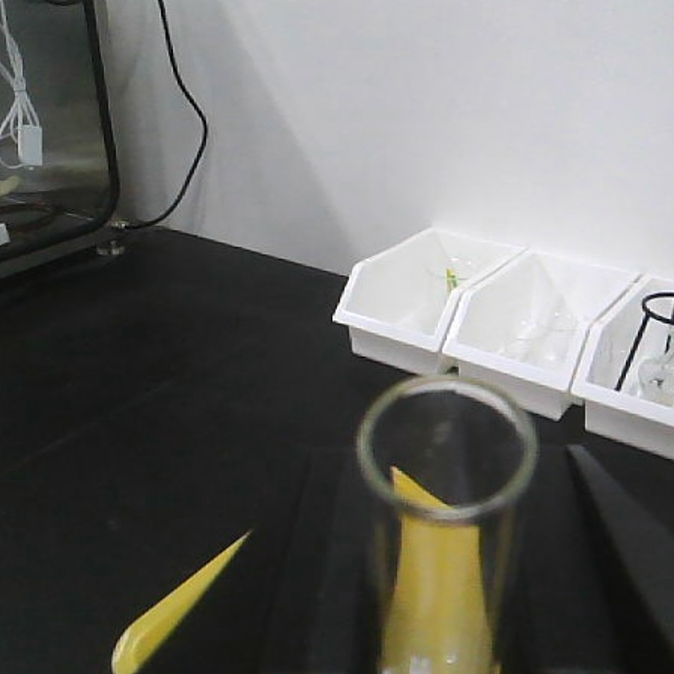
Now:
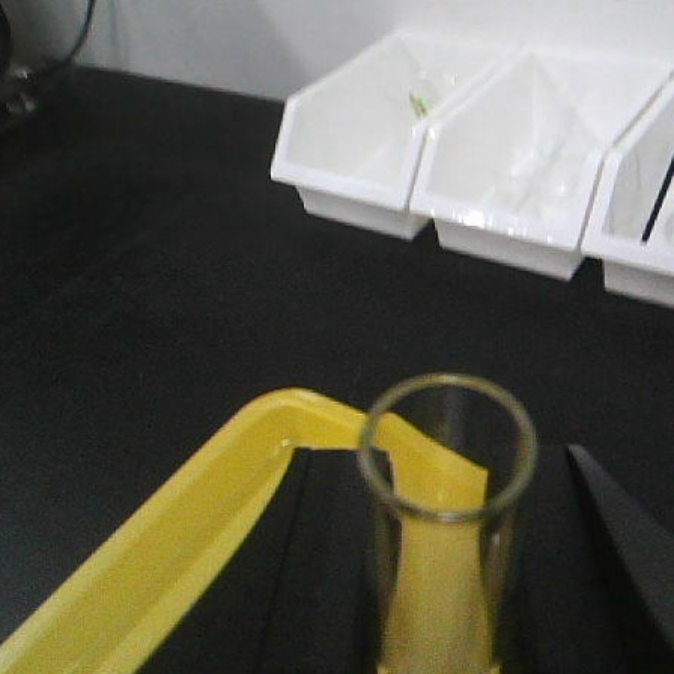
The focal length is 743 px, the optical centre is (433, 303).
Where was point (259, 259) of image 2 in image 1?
[315, 381]
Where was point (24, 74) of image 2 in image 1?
[122, 225]
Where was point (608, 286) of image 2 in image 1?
[588, 427]
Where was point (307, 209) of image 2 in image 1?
[354, 351]
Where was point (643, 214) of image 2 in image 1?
[613, 380]
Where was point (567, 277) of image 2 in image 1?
[557, 418]
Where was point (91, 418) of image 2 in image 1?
[185, 481]
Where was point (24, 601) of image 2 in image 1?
[141, 600]
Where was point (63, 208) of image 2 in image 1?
[151, 330]
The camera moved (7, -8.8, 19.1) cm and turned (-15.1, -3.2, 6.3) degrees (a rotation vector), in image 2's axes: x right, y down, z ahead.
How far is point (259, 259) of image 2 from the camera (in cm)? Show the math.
In image 1: (315, 381)
Lens distortion: small
Corrected for the turn = (315, 381) rotated by (15.1, 3.2, -6.3) degrees = (355, 195)
Disparity in x = 355 - 259 = 96 px
Pixels from centre = 355 - 433 = -78 px
Depth = (focal length * move right - pixels from centre * move ahead) / disparity = (743 * 7 - (-78) * 19.1) / 96 = (5201 - (-1489.8)) / 96 = 6690.8 / 96 = 69.7 cm
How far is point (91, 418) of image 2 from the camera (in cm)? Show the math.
In image 1: (185, 481)
Lens distortion: small
Corrected for the turn = (185, 481) rotated by (15.1, 3.2, -6.3) degrees = (247, 304)
Disparity in x = 247 - 91 = 156 px
Pixels from centre = 247 - 433 = -186 px
Depth = (focal length * move right - pixels from centre * move ahead) / disparity = (743 * 7 - (-186) * 19.1) / 156 = (5201 - (-3552.6)) / 156 = 8753.6 / 156 = 56.1 cm
